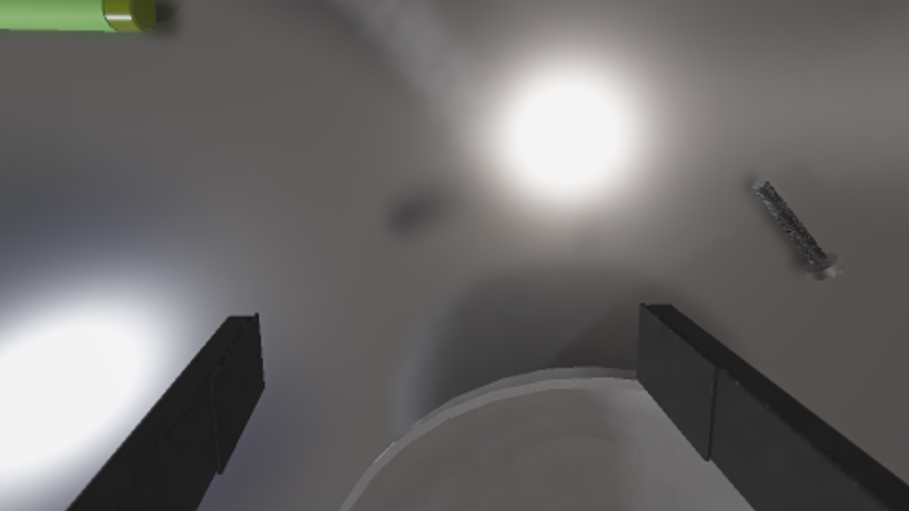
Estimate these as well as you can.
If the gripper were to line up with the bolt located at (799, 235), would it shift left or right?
From what I can see, right.
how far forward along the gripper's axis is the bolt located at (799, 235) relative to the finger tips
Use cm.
Looks like 5.2 centimeters.
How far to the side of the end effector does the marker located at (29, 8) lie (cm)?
It's 17.2 centimeters to the left.
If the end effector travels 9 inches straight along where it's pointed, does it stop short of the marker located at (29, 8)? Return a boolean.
false
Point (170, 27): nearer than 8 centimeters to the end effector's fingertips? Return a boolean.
false
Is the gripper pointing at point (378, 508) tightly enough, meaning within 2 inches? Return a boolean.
false
